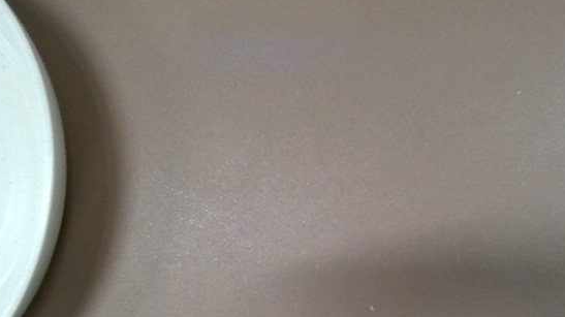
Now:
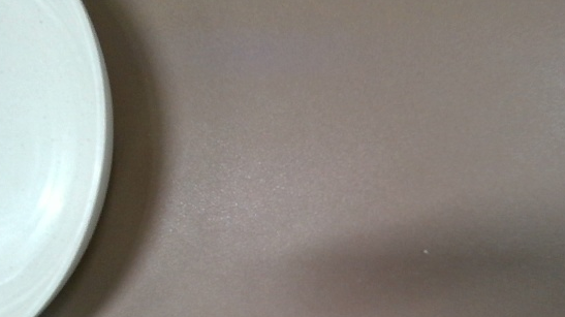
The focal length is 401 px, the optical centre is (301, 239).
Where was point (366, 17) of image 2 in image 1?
[319, 72]
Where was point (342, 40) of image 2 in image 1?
[296, 95]
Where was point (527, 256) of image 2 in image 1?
out of view
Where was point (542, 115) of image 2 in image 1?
[490, 175]
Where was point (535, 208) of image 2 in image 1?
[482, 268]
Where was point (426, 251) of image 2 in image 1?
[373, 308]
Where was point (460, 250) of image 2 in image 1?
[406, 308]
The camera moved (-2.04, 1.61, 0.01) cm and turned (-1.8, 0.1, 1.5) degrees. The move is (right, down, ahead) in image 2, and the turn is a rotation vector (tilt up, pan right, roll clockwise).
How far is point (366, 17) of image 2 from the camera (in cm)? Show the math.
Same point in image 1: (319, 72)
Lens distortion: small
Corrected for the turn = (319, 72) rotated by (1.8, -0.1, -1.5) degrees = (314, 57)
Disparity in x = 314 - 366 = -52 px
Pixels from centre = 314 - 301 = 13 px
Depth = (focal length * move right - pixels from centre * move ahead) / disparity = (401 * (-2.04) - 13 * 0.01) / (-52) = (-818.04 - 0.13) / (-52) = -818.17 / (-52) = 15.7 cm
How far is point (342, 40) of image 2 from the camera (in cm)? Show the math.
Same point in image 1: (296, 95)
Lens distortion: small
Corrected for the turn = (296, 95) rotated by (1.8, -0.1, -1.5) degrees = (291, 81)
Disparity in x = 291 - 342 = -51 px
Pixels from centre = 291 - 301 = -10 px
Depth = (focal length * move right - pixels from centre * move ahead) / disparity = (401 * (-2.04) - (-10) * 0.01) / (-51) = (-818.04 - (-0.1)) / (-51) = -817.94 / (-51) = 16.0 cm
